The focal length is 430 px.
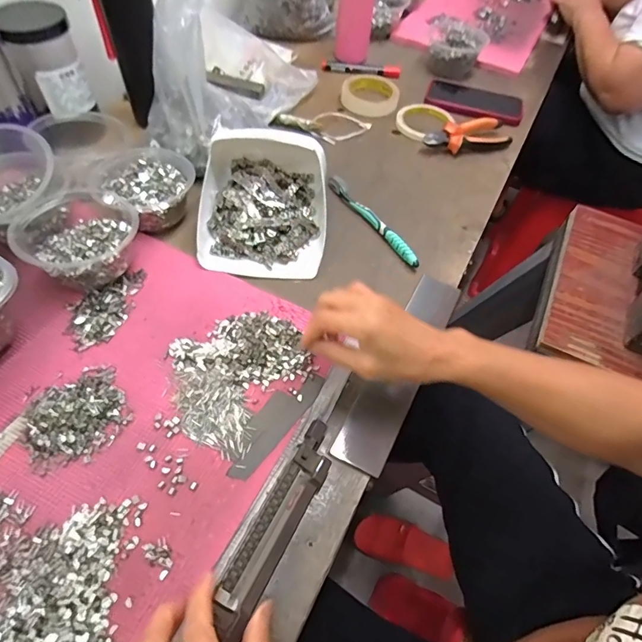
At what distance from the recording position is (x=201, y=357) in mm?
427

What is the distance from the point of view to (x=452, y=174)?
641 mm

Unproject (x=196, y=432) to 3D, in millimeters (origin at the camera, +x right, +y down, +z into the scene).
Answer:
(-113, 100, 387)

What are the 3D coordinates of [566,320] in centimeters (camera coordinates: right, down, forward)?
(31.4, 0.0, 54.7)

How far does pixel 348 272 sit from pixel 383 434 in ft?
0.670

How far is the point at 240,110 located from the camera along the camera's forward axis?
0.622 m

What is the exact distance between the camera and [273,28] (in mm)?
821

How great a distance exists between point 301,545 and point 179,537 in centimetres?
9.8

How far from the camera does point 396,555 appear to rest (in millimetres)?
955

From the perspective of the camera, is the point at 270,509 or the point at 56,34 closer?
the point at 270,509

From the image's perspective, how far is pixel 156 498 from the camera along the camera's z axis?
0.354m

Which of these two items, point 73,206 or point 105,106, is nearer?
point 73,206

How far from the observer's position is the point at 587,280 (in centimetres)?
59.3

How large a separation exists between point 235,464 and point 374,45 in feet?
2.758

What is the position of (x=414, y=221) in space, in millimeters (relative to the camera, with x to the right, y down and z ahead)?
(125, -133, 575)

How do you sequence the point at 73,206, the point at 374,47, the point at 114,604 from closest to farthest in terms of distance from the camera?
1. the point at 114,604
2. the point at 73,206
3. the point at 374,47

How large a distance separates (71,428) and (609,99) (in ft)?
3.457

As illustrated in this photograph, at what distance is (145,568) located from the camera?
32.8cm

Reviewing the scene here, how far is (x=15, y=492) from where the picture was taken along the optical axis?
13.78 inches

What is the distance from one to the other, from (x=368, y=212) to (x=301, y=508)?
1.236ft

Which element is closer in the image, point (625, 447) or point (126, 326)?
point (625, 447)

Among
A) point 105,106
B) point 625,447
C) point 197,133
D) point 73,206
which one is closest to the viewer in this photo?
point 625,447
